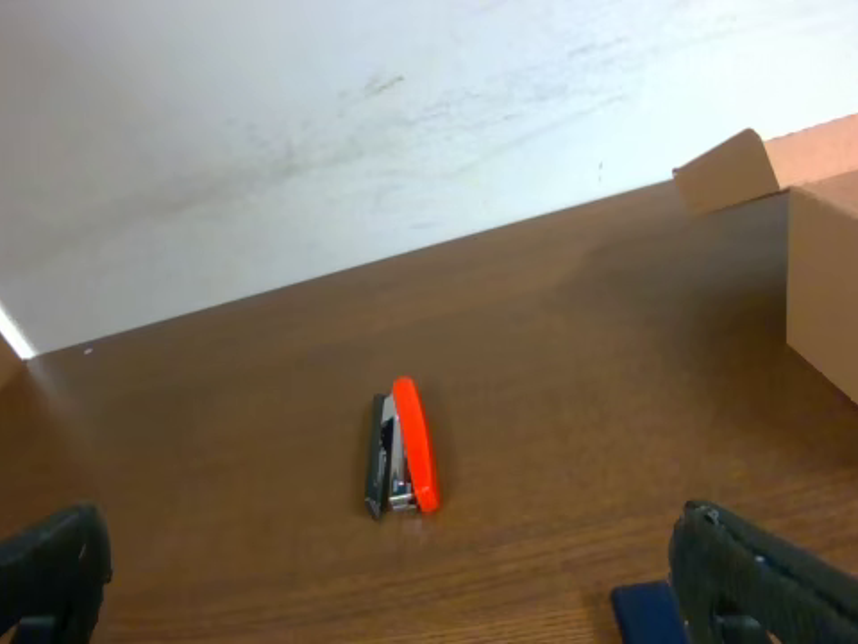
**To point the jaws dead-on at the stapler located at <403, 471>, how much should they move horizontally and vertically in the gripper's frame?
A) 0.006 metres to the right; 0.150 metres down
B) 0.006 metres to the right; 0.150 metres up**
A

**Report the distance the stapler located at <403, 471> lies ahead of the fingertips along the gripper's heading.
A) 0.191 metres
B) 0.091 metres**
A

